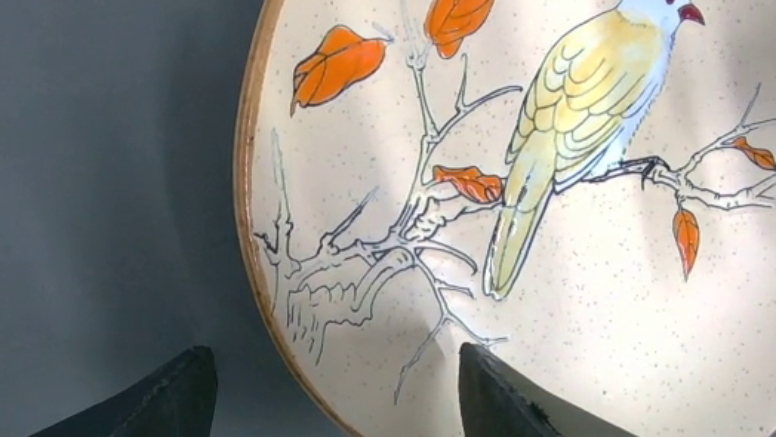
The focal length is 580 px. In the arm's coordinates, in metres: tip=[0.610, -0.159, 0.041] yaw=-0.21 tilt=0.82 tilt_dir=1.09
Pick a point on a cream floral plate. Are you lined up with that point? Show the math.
Cream floral plate: at (519, 139)
Where the gripper would land, going straight down: (334, 359)
Gap right in the picture ≈ 0.052 m
Gap up in the picture ≈ 0.058 m
Picture right, in the arm's axes = (cos(yaw), sin(yaw)) = (cos(-0.21), sin(-0.21)) = (0.978, -0.208)
Picture up, in the arm's axes = (-sin(yaw), cos(yaw)) = (0.208, 0.978)
Move = gap right × picture right + gap up × picture up = 0.052 × (0.978, -0.208) + 0.058 × (0.208, 0.978) = (0.063, 0.046) m
Target = tip + move = (0.610, -0.159) + (0.063, 0.046) = (0.673, -0.113) m
Length of the move = √(0.063² + 0.046²) = 0.078 m
Lined up (within 0.02 m)? 0.078 ≥ 0.02, so no
